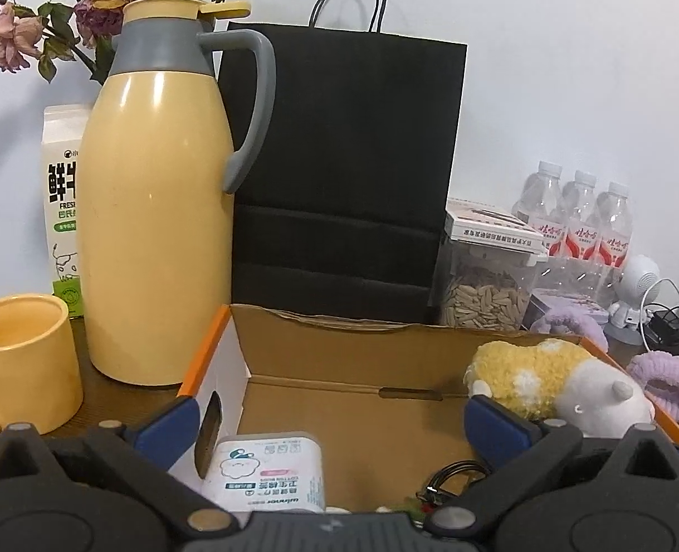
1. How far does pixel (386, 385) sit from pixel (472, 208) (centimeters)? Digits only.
23.0
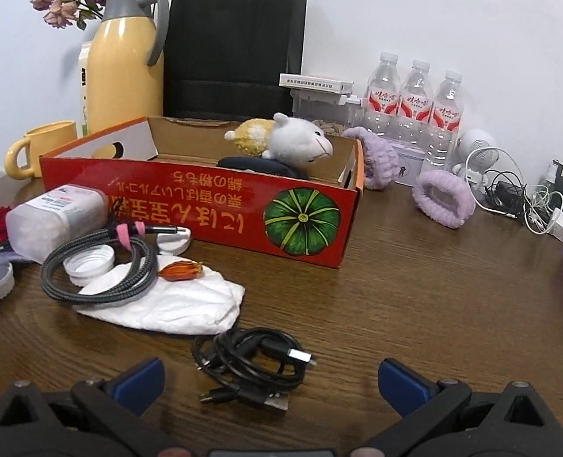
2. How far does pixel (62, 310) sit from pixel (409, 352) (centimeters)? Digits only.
24.2
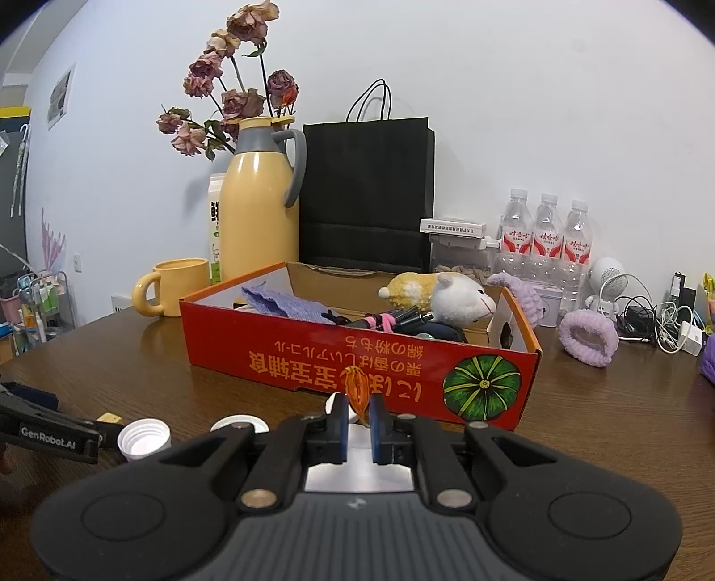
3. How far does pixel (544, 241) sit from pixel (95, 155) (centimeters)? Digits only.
162.2
